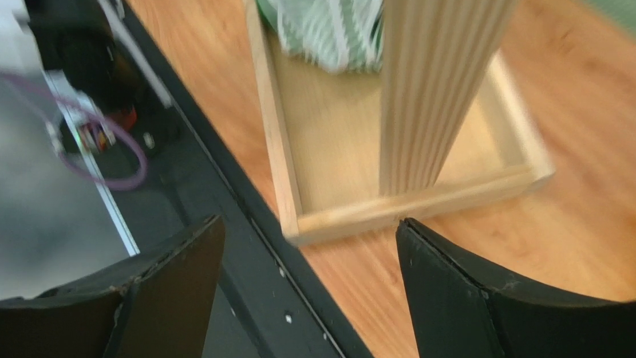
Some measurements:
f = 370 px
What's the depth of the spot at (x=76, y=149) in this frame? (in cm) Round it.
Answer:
45
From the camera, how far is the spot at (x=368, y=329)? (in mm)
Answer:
341
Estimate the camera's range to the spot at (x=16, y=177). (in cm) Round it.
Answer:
46
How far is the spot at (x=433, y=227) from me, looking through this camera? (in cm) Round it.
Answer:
36
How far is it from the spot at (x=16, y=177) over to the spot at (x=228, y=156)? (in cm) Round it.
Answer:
28
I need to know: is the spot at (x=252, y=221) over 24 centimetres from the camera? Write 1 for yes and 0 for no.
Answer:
1
